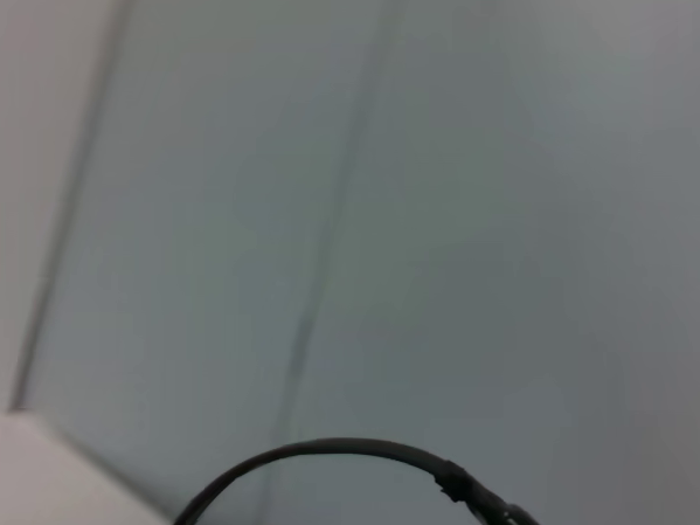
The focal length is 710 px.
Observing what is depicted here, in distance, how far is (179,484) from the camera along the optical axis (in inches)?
25.00

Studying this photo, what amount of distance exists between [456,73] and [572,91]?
0.09 meters

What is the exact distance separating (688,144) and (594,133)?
0.05 metres

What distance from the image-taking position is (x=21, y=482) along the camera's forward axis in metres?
0.65

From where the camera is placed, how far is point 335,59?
571mm

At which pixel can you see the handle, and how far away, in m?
[333, 447], 0.522 m

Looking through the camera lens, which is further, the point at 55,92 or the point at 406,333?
the point at 55,92

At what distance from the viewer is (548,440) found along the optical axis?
0.41 meters

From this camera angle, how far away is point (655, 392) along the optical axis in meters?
0.37

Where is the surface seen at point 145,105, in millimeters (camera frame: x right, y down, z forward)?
(-208, -160, 728)

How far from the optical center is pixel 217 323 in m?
0.63

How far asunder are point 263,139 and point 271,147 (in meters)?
0.01

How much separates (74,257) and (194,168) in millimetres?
204

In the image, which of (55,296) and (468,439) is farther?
(55,296)

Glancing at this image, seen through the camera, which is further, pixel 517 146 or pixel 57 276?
pixel 57 276

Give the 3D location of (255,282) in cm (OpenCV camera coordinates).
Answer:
(-8.1, 1.7, 60.4)

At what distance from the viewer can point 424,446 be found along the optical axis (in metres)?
0.47

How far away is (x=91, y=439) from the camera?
721 mm
